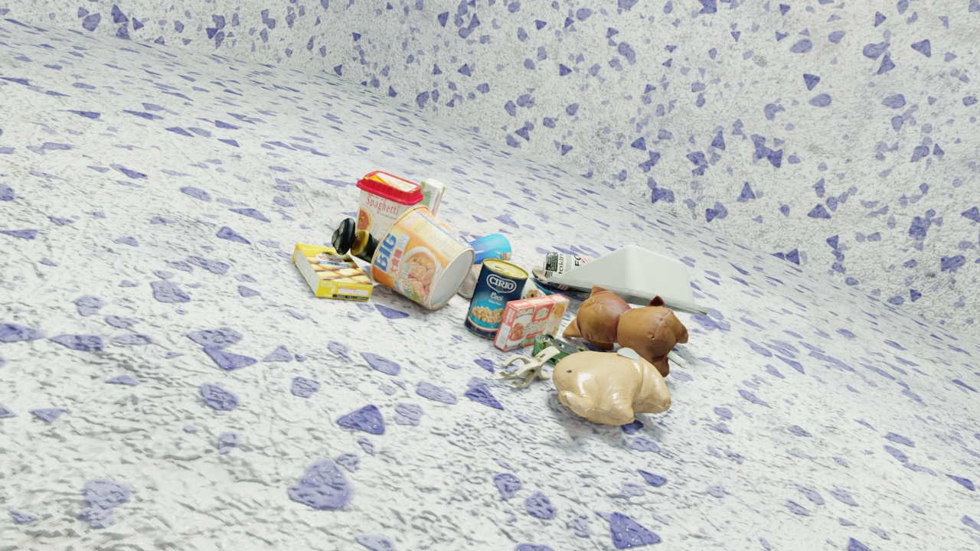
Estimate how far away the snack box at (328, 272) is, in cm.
110.2
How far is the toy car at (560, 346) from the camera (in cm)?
109.5
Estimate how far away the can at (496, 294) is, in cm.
111.2
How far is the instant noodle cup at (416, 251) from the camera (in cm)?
113.4
